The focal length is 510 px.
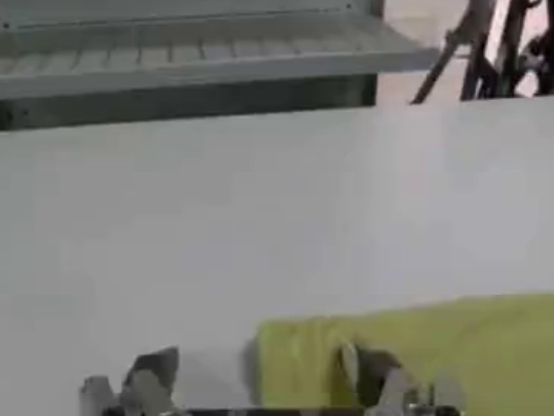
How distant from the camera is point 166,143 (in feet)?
1.42

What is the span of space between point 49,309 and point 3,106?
1.08 metres

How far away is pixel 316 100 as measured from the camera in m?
1.31

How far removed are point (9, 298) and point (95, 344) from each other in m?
0.07

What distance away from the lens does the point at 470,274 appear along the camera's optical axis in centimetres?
28.2

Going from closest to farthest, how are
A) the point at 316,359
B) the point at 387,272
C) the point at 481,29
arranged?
1. the point at 316,359
2. the point at 387,272
3. the point at 481,29

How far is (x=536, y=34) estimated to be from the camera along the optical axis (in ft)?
3.64

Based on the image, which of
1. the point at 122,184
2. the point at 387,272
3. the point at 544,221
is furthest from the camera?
the point at 122,184

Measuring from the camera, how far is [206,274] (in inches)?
10.91

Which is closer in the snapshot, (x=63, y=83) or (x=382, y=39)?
(x=63, y=83)

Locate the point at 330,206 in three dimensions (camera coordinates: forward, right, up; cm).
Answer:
(34.3, 3.5, 0.0)

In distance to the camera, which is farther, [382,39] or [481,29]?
[382,39]

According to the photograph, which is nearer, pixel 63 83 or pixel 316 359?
pixel 316 359

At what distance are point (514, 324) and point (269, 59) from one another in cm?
75.2

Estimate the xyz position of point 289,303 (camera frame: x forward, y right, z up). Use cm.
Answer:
(25.8, 0.6, -4.9)

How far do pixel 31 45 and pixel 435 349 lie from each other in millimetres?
1045

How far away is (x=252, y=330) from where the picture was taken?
24.0cm

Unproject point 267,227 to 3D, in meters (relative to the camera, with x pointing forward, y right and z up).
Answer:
(0.319, -0.006, -0.013)

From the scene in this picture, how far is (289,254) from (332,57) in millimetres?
709

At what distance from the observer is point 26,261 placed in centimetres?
28.4

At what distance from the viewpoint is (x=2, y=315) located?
24.3 cm

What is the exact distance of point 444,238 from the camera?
31.2 centimetres

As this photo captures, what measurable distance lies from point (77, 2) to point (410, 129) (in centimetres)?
94.7
